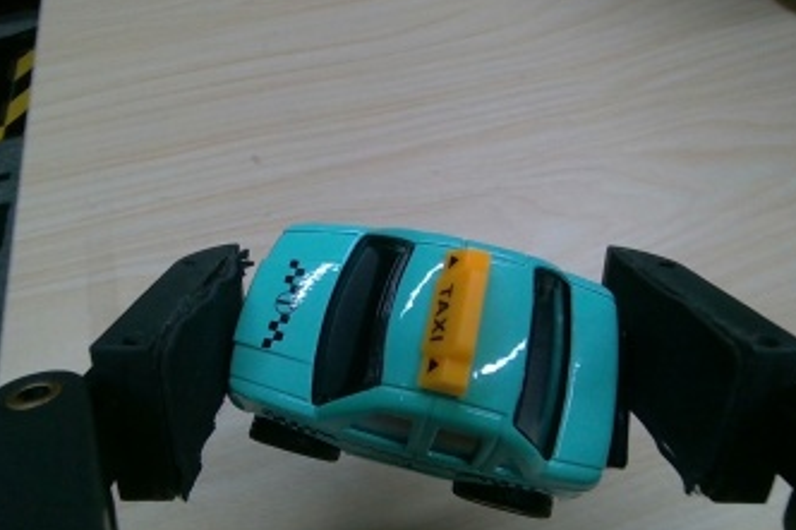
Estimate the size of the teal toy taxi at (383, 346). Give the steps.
Real span ~ 5.7 cm
Edge pixels: (244, 308), (614, 409)
Span in the image = sqrt((614 - 244)**2 + (409 - 308)**2) = 384 px
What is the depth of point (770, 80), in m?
0.229
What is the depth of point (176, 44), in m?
0.254
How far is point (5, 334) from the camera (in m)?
0.166
